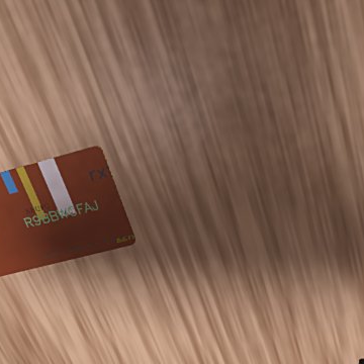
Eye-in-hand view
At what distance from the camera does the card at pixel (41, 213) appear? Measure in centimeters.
20.2 centimeters
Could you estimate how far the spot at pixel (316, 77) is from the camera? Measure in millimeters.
173 millimeters
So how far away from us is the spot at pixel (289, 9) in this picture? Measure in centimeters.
16.4 centimeters
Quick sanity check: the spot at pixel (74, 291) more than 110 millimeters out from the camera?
Yes
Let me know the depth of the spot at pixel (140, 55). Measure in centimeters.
17.4 centimeters
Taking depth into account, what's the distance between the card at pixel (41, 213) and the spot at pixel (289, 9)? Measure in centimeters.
14.8 centimeters
